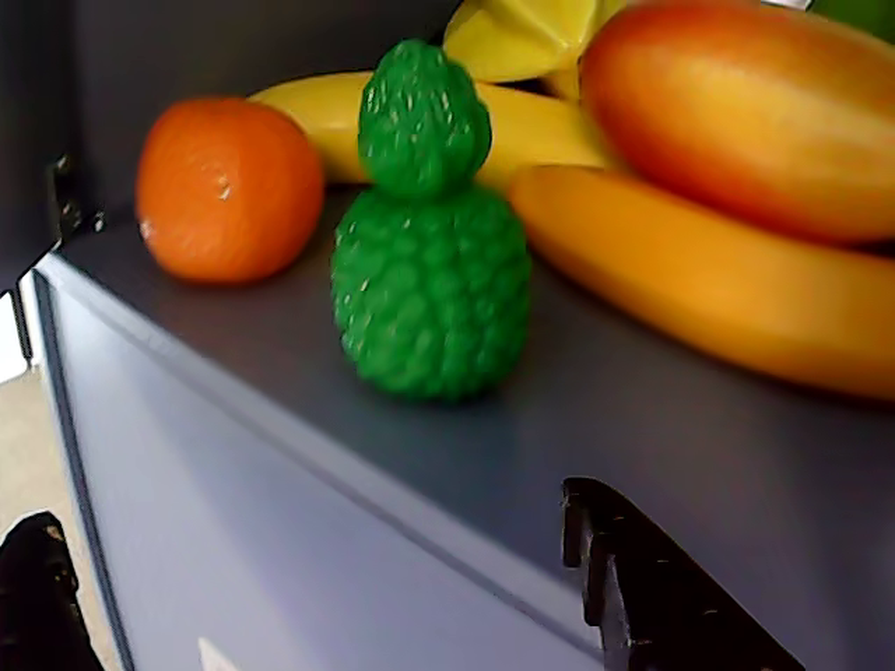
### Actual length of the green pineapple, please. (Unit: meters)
around 0.069 m

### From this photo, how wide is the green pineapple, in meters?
around 0.035 m

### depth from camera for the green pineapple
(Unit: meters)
around 0.169 m

